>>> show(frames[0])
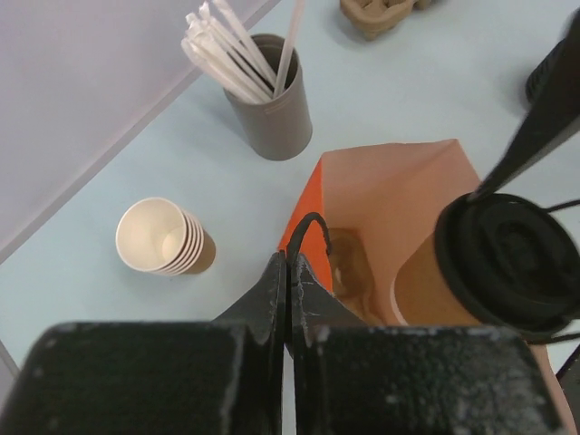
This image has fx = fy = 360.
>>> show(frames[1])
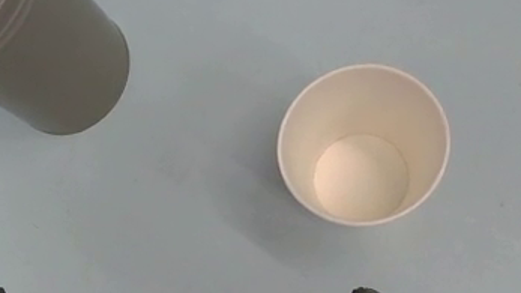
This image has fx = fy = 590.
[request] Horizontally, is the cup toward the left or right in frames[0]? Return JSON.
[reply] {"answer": "left"}
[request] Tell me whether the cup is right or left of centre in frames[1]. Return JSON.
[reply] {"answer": "right"}
